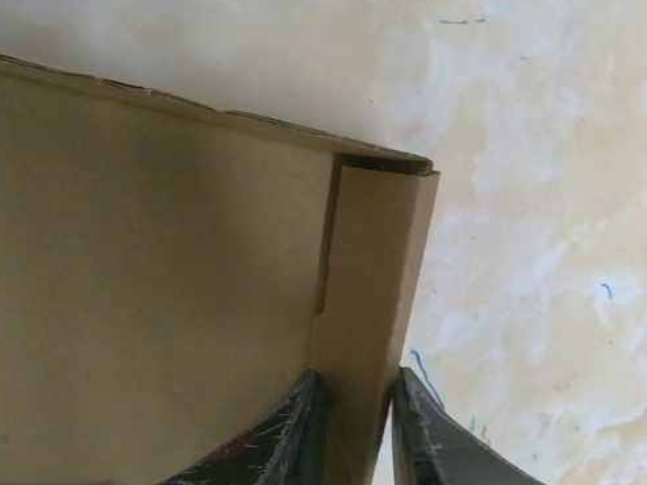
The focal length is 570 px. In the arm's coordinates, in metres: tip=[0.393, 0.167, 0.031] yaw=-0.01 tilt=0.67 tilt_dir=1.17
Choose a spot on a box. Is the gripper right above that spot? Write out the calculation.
Box: at (112, 250)
Going straight down, the gripper lands at: (358, 379)
Error right in the image ~ -0.057 m
Error up in the image ~ 0.035 m
Image right, in the arm's axes = (cos(yaw), sin(yaw)) = (cos(-0.01), sin(-0.01)) = (1.000, -0.010)
Image up, in the arm's axes = (-sin(yaw), cos(yaw)) = (0.010, 1.000)
Move = error right * image right + error up * image up = -0.057 * (1.000, -0.010) + 0.035 * (0.010, 1.000) = (-0.057, 0.036) m
New position = tip + move = (0.393, 0.167) + (-0.057, 0.036) = (0.336, 0.203) m
Distance to move = sqrt((-0.057)**2 + 0.036**2) = 0.067 m
Lined up (within 0.02 m)? 0.067 >= 0.02, so no
